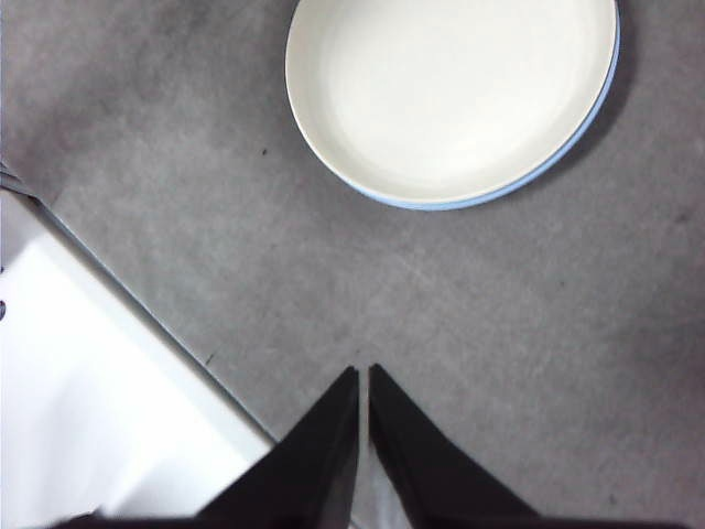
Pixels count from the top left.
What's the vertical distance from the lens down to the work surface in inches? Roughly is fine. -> 12 inches.
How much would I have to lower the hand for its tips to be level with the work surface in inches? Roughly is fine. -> 7 inches.
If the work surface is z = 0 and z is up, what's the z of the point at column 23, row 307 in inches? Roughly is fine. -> 0 inches.
